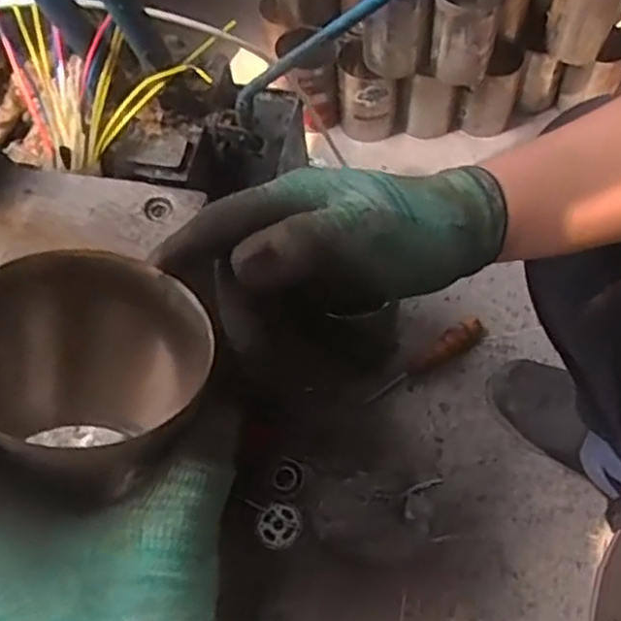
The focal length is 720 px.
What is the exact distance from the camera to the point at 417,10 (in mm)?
888

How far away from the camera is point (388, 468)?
855 millimetres

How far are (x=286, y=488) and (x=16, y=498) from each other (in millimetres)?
626

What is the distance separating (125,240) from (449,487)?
20.21 inches

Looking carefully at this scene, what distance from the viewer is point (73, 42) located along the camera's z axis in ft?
2.048

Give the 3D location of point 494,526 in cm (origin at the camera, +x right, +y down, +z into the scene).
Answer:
(21.7, 24.9, 82.1)

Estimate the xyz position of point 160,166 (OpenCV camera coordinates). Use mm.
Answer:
(-127, -128, 653)

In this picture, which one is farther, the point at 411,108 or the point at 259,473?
the point at 411,108

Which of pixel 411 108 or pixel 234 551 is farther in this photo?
pixel 411 108

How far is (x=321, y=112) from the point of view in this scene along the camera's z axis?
3.580ft

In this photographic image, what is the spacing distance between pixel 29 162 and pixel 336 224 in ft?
1.501

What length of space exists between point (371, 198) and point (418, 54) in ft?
2.322

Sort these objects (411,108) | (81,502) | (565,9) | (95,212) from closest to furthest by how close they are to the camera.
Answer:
(81,502) → (95,212) → (565,9) → (411,108)

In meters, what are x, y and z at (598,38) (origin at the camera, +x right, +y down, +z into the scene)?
(0.408, -0.385, 0.950)

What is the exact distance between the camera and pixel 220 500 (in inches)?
10.51

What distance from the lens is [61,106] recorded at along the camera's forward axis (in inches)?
24.61

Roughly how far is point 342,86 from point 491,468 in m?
0.584

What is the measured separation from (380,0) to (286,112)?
0.304 metres

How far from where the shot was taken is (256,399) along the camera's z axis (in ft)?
2.862

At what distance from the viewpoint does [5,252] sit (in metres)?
0.511

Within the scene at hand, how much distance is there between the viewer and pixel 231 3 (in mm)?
1226

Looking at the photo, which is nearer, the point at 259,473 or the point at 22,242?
the point at 22,242

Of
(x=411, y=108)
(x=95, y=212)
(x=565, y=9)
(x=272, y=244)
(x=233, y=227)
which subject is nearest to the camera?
(x=272, y=244)
